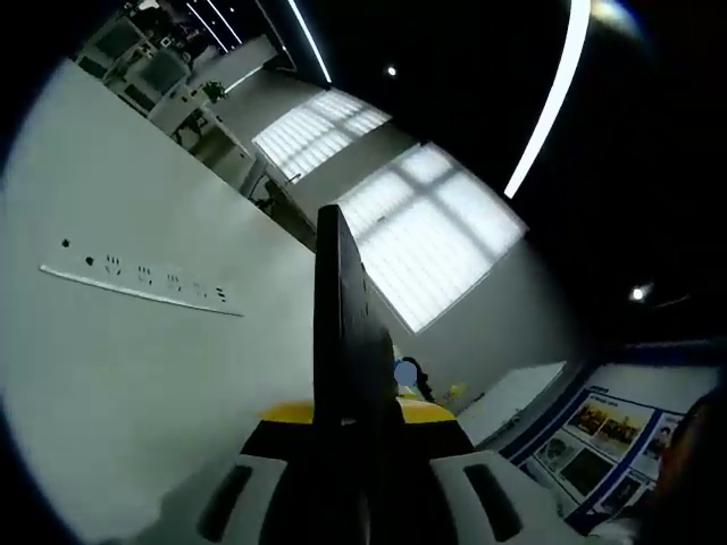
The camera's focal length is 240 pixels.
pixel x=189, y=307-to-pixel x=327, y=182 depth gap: 2.6 m.
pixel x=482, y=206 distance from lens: 2.3 m.
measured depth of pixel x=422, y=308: 2.3 m.
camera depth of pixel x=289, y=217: 2.6 m.
